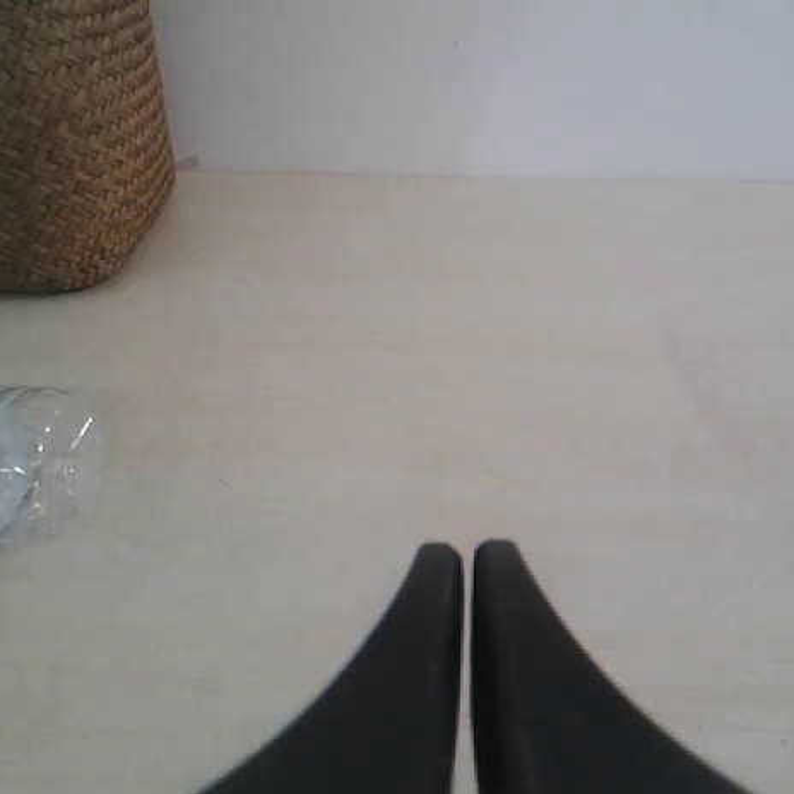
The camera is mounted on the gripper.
After a 240 millimeters push forward along its pointing axis, is the end effector still shy of the basket located at [43, 144]? Return a boolean. True
how to center the jaws on the basket located at [43, 144]? left or right, up or down, how much Move 226 millimeters left and 29 millimeters up to align with the basket located at [43, 144].
